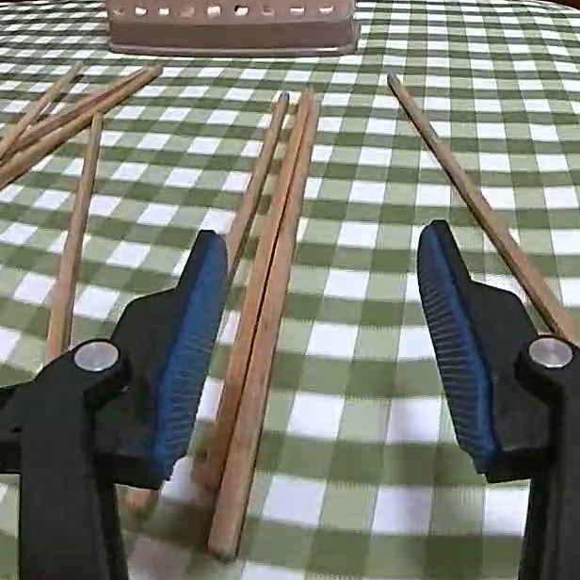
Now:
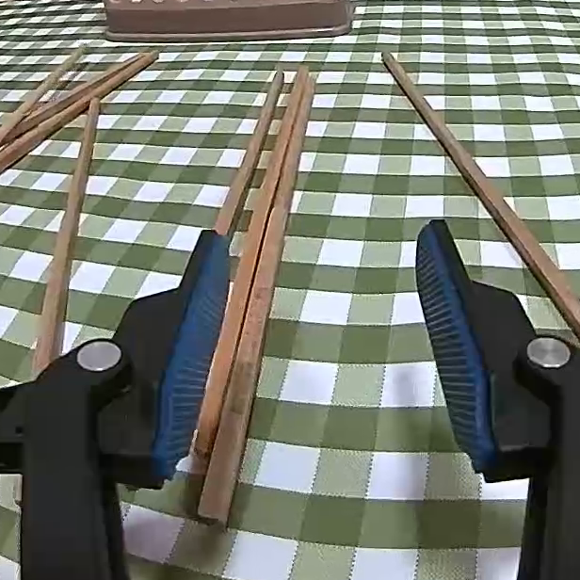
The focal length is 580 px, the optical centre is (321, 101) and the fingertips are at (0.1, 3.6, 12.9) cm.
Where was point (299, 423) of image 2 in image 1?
[306, 456]
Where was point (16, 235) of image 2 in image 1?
[18, 255]
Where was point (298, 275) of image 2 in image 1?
[305, 306]
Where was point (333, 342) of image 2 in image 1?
[340, 376]
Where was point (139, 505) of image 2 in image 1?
[147, 535]
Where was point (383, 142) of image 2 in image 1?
[389, 170]
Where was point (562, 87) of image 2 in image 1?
[567, 115]
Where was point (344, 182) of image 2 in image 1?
[350, 210]
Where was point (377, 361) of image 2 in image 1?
[383, 396]
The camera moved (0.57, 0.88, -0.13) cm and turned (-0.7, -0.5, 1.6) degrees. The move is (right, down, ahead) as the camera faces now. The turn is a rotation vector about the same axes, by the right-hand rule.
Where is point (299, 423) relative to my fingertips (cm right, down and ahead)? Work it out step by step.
In image 1: (306, 456)
Lens distortion: too large to triangulate
Estimated depth: about 14.3 cm
Right of the camera: about -0.6 cm
Down from the camera: about 8.9 cm
Offset = (right, down, depth) - fingertips = (-0.6, 8.9, 14.3) - (0.1, 3.6, 12.9) = (-0.7, 5.3, 1.4) cm
Between the fingers? no
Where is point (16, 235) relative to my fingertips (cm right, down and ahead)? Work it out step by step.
In image 1: (18, 255)
Lens distortion: too large to triangulate
Estimated depth: about 21.6 cm
Right of the camera: about -12.9 cm
Down from the camera: about 5.7 cm
Offset = (right, down, depth) - fingertips = (-12.9, 5.7, 21.6) - (0.1, 3.6, 12.9) = (-13.0, 2.1, 8.7) cm
Between the fingers? no
